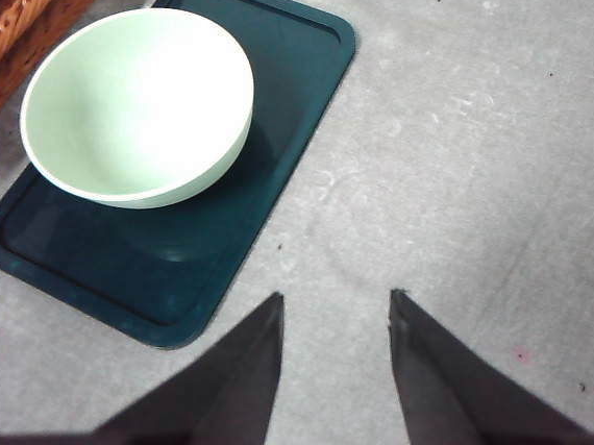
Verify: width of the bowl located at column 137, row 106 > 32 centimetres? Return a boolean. False
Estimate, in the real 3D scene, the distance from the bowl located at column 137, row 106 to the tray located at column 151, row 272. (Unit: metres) 0.117 metres
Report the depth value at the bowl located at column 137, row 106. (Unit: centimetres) 32.9 centimetres
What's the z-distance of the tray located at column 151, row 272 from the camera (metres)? 0.296 metres
